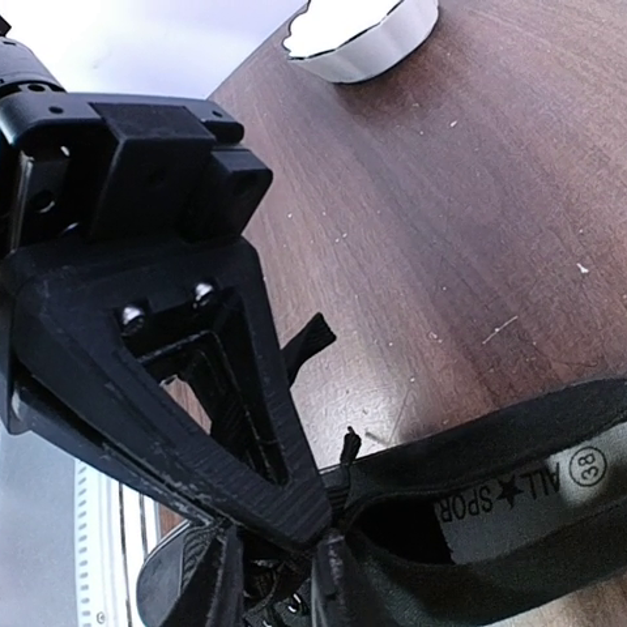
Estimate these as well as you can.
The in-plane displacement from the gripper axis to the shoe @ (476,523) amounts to 6.9 cm right and 3.0 cm down.
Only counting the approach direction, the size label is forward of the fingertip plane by 2.2 cm.
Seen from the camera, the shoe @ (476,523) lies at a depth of 12.8 cm.
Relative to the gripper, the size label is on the right.
